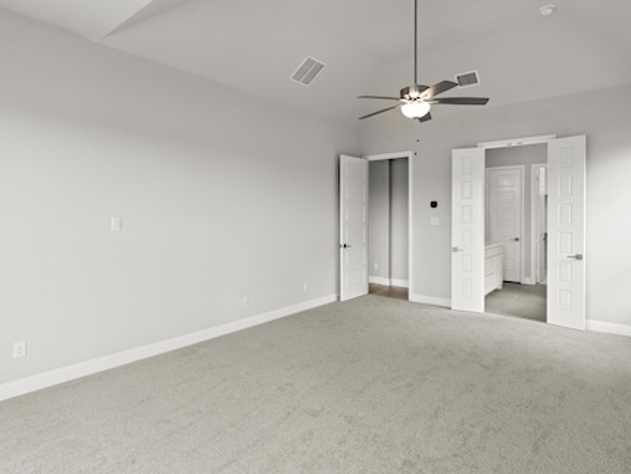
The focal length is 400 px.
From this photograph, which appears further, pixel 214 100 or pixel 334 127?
pixel 334 127

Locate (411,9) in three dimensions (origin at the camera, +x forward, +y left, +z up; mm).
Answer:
(3974, -953, 2293)

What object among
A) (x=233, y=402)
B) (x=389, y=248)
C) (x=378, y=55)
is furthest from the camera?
(x=389, y=248)

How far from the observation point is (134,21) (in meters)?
3.23

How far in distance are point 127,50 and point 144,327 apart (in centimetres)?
267

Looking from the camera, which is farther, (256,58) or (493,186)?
(493,186)

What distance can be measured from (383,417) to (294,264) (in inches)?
120

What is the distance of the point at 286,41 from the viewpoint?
4.30m

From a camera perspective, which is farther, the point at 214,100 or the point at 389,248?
the point at 389,248

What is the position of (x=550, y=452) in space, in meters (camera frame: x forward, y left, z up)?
(2.46, -1.36, -1.24)

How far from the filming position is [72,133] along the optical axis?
3.30m

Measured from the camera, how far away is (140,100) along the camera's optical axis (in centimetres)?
377

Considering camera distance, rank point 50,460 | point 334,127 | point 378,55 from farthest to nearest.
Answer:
point 334,127 > point 378,55 > point 50,460

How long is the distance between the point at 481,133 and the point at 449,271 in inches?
81.0

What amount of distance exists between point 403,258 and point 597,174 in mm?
3557

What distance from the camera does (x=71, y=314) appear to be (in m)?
3.36

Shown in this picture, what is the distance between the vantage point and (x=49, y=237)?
319 centimetres

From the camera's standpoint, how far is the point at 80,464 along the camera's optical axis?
224cm

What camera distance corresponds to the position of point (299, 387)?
329 centimetres

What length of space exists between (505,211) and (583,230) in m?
3.35

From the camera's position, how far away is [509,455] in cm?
242

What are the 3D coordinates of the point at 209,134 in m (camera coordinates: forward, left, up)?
(4.43, 1.21, 1.17)

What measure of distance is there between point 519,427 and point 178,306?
3170 millimetres
